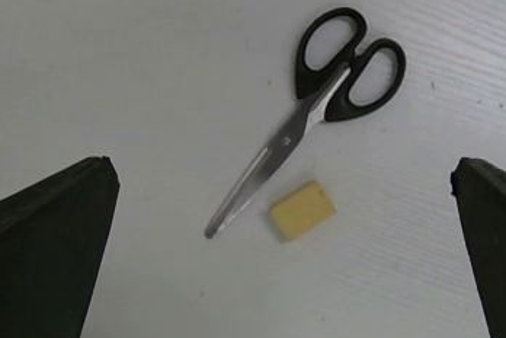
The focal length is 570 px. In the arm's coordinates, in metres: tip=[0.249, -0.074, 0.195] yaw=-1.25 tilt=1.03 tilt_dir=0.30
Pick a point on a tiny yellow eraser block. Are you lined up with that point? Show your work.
Tiny yellow eraser block: at (297, 214)
Spot straight below the gripper: (283, 178)
Gap right in the image ≈ 0.009 m
Gap up in the image ≈ -0.021 m
Image right, in the arm's axes = (cos(yaw), sin(yaw)) = (cos(-1.25), sin(-1.25)) = (0.315, -0.949)
Image up, in the arm's axes = (-sin(yaw), cos(yaw)) = (0.949, 0.315)
Move = gap right × image right + gap up × image up = 0.009 × (0.315, -0.949) + (-0.021) × (0.949, 0.315) = (-0.017, -0.015) m
Target = tip + move = (0.249, -0.074) + (-0.017, -0.015) = (0.232, -0.089) m
Distance to move = √((-0.017)² + (-0.015)²) = 0.023 m
Lined up (within 0.02 m)? 0.023 ≥ 0.02, so no
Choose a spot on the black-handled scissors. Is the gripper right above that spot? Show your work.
Black-handled scissors: at (323, 91)
Spot straight below the gripper: (283, 178)
Gap right in the image ≈ 0.024 m
Gap up in the image ≈ 0.050 m
Image right, in the arm's axes = (cos(yaw), sin(yaw)) = (cos(-1.25), sin(-1.25)) = (0.315, -0.949)
Image up, in the arm's axes = (-sin(yaw), cos(yaw)) = (0.949, 0.315)
Move = gap right × image right + gap up × image up = 0.024 × (0.315, -0.949) + 0.050 × (0.949, 0.315) = (0.055, -0.007) m
Target = tip + move = (0.249, -0.074) + (0.055, -0.007) = (0.304, -0.081) m
Distance to move = √(0.055² + (-0.007)²) = 0.055 m
Lined up (within 0.02 m)? 0.055 ≥ 0.02, so no
